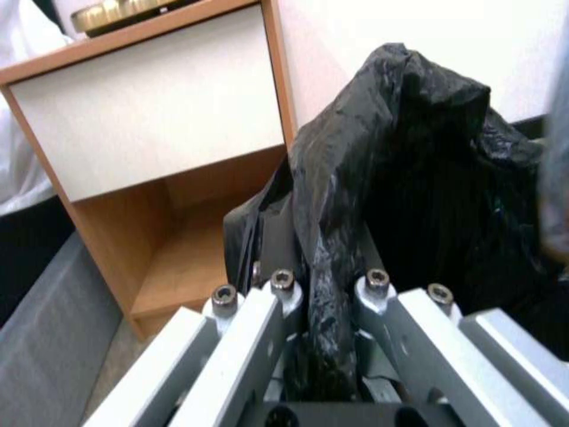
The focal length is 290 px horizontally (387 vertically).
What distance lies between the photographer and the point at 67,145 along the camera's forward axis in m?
0.435

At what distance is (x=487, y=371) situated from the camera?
60 mm

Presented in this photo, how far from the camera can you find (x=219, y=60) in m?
0.388

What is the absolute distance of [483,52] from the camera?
0.703 metres

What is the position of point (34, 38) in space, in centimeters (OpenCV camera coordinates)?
(-51.3, -26.6, 58.9)

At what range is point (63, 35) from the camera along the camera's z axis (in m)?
0.642

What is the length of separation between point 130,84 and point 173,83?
2.41 inches

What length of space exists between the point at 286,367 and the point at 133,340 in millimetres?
648

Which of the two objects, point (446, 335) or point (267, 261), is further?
point (267, 261)

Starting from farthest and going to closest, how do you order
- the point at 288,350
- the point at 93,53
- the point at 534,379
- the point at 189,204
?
the point at 189,204 > the point at 93,53 > the point at 288,350 > the point at 534,379

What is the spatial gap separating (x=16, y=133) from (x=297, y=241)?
23.06 inches

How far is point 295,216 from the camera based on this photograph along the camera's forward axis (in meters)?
0.113

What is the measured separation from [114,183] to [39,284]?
0.201 meters

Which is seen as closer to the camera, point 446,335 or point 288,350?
point 446,335

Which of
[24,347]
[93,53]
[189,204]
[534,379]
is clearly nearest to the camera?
[534,379]

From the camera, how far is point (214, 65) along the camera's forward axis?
390 millimetres

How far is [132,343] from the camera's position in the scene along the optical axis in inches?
24.47

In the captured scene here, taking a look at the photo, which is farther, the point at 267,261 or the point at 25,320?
the point at 25,320

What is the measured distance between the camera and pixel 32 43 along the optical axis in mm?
583

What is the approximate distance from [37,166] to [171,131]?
0.277m

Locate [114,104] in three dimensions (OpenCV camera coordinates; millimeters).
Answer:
(-242, -114, 410)

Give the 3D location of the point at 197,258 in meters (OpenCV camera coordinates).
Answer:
(-0.202, 0.083, 0.677)

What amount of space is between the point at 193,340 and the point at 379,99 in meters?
0.101
